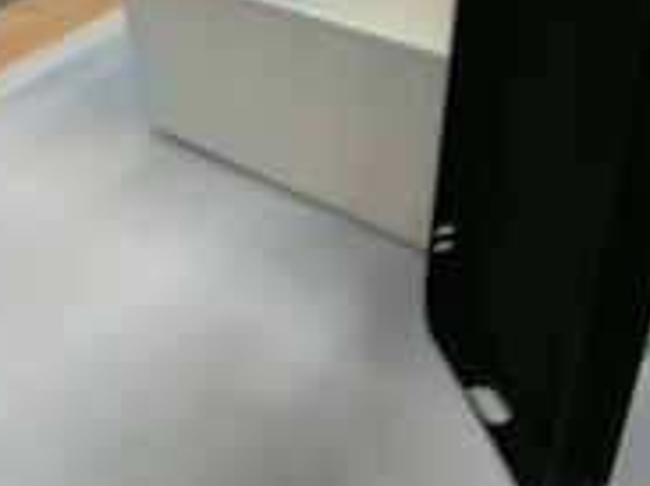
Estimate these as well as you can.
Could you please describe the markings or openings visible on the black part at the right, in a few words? Two small slits and a larger rounded hole
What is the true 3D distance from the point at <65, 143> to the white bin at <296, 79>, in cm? 14.0 cm.
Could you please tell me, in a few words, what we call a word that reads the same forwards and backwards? A palindrome
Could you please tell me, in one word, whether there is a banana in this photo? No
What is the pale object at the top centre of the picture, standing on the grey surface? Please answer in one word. Box
